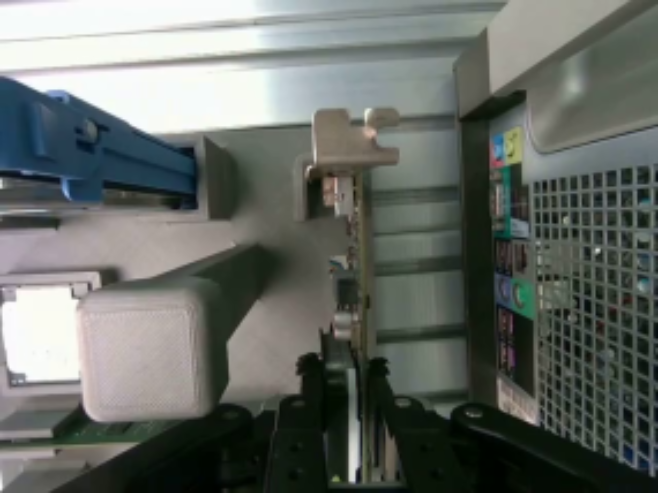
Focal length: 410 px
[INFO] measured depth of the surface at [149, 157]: 13.4cm
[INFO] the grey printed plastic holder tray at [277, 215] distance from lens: 22.2cm
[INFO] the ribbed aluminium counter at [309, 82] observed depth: 22.0cm
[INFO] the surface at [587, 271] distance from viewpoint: 14.0cm
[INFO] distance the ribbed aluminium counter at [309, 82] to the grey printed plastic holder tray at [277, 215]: 7.5cm
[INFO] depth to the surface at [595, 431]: 14.2cm
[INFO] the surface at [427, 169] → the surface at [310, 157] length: 7.6cm
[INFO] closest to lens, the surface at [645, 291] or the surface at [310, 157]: the surface at [645, 291]
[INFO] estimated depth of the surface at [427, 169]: 22.5cm
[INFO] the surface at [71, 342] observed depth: 21.0cm
